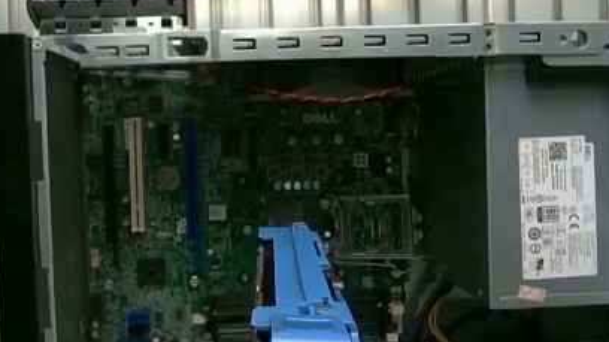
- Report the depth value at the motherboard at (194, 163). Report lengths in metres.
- approximately 0.45m
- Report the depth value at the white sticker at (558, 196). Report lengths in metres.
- approximately 0.32m
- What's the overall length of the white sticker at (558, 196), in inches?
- approximately 3in
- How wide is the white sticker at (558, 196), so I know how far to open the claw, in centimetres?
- approximately 4cm
